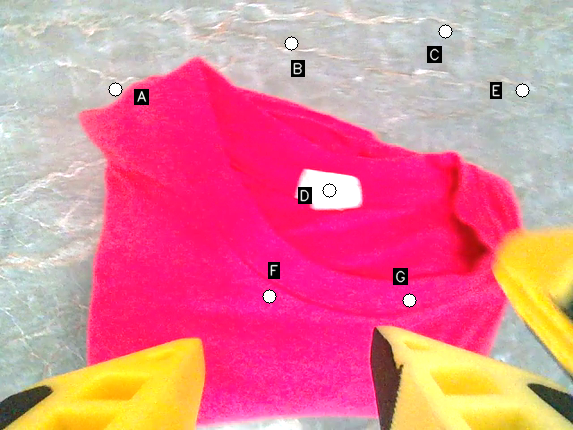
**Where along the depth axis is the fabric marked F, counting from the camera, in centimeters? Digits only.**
17.0

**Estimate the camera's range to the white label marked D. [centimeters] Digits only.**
17.2

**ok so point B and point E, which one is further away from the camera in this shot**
point E

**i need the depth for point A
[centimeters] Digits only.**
18.1

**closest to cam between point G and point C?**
point G

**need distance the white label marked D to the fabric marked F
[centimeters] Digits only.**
6.0

